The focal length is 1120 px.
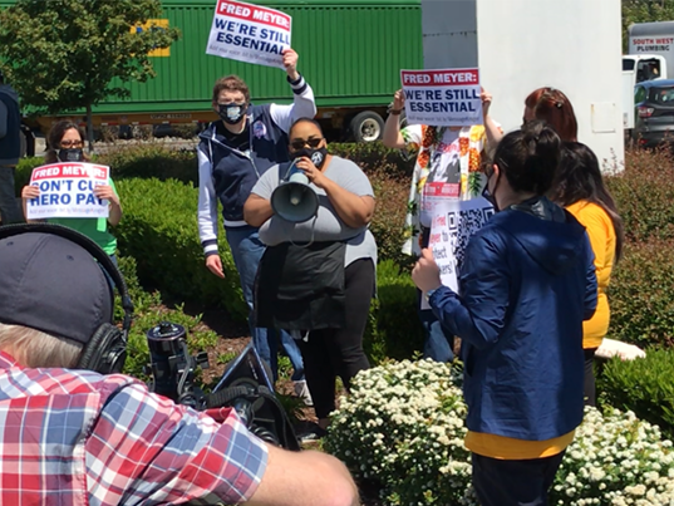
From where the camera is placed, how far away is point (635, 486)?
154 inches

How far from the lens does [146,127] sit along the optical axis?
26600 millimetres

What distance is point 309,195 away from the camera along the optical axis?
17.1 feet

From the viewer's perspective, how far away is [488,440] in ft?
11.7

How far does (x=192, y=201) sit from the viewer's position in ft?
34.0

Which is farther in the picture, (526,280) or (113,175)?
(113,175)

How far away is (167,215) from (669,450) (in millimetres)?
6286

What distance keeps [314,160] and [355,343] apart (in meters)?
0.92

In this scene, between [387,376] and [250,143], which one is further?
[250,143]

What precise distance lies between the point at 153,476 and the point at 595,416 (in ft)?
9.75

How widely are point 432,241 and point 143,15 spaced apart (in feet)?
40.4

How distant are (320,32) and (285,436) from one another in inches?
952

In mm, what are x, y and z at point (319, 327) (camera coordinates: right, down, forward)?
(-85, 357, 5398)

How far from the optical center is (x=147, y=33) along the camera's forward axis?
660 inches

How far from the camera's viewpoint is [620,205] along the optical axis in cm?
871

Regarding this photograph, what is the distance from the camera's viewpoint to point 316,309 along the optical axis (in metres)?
5.38

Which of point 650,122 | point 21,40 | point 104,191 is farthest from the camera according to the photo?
point 650,122

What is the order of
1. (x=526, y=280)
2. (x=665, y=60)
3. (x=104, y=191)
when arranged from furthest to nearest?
(x=665, y=60) > (x=104, y=191) > (x=526, y=280)

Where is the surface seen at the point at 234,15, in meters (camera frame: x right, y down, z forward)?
(-0.63, -1.45, 6.83)

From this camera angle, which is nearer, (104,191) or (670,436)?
(670,436)

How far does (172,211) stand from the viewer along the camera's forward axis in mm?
9876

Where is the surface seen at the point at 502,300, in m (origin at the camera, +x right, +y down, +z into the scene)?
(0.51, 0.15, 3.48)

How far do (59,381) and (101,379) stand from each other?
2.5 inches
